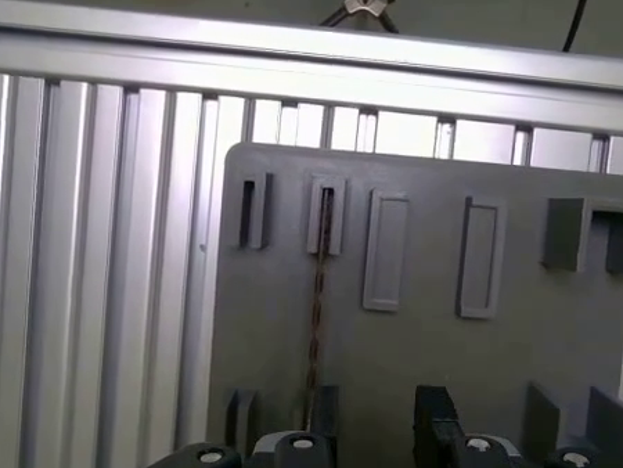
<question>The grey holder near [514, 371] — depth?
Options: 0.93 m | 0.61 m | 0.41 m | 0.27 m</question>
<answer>0.27 m</answer>
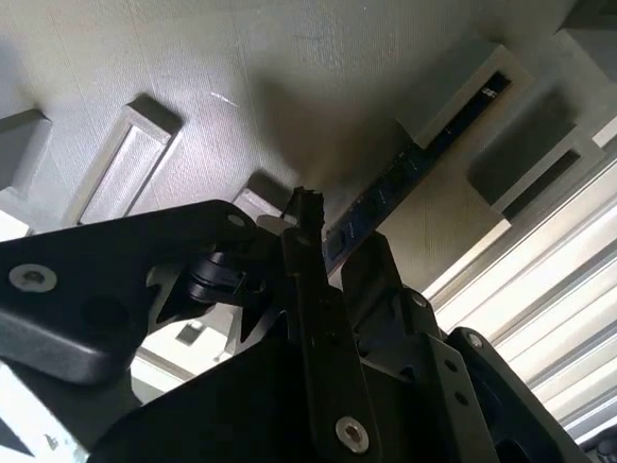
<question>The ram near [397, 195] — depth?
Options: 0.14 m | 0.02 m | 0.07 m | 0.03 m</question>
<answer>0.14 m</answer>
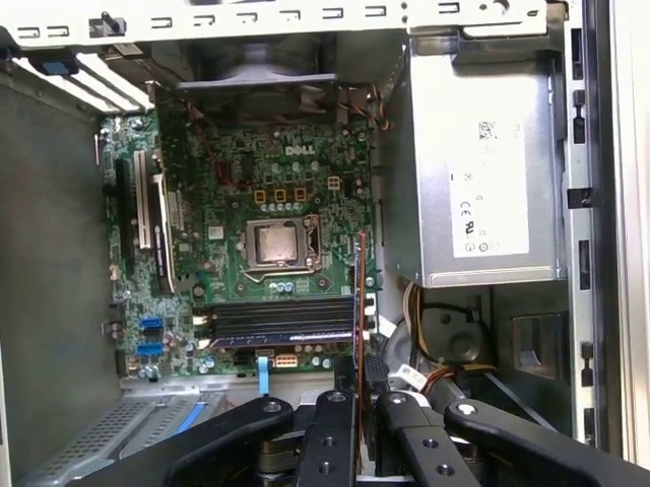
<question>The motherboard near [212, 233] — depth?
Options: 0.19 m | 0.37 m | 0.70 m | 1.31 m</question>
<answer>0.37 m</answer>
